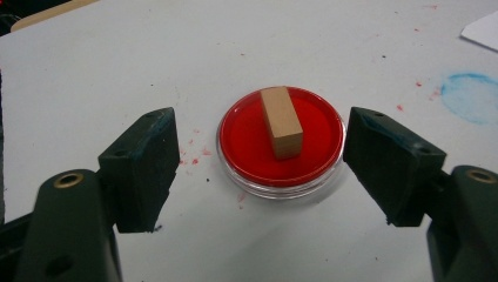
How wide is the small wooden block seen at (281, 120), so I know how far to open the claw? 0.016 meters.
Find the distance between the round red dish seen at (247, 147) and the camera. 0.153 meters.
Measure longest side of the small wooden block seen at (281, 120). 0.041 meters.
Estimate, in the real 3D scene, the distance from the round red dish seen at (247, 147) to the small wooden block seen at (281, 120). 0.031 meters.
